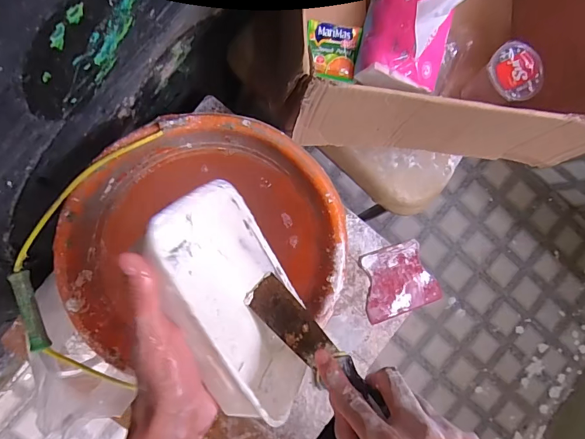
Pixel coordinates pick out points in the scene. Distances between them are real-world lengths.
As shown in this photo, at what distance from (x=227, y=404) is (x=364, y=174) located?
1.204 feet

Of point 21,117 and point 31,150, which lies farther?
point 31,150

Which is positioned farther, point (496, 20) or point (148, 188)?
point (496, 20)

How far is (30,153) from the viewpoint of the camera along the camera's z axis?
358 millimetres

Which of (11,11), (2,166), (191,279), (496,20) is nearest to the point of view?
(11,11)

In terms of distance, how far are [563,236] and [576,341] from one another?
323mm

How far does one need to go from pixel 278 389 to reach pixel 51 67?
305mm

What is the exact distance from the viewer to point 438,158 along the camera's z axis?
0.559 m

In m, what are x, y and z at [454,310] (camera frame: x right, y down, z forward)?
(0.464, 0.262, 1.111)

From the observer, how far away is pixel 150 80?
17.74 inches

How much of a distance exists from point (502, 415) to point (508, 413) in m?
0.020

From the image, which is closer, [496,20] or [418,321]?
[496,20]

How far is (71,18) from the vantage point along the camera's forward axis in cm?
27.6

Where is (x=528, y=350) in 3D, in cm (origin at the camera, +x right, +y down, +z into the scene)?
(69.5, 38.7, 114.4)

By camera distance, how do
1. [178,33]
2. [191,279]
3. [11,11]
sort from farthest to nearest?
[178,33] → [191,279] → [11,11]

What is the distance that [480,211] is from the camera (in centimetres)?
110.1

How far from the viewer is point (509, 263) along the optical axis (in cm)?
111.0

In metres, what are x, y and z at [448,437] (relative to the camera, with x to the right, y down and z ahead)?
(0.098, 0.137, 0.244)

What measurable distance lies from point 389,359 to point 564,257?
0.597m

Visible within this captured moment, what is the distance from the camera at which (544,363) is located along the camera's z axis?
1146 millimetres

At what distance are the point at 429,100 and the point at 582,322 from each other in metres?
1.159

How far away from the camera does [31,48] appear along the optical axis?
26.6 centimetres

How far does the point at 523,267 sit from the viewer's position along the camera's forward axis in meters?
1.120
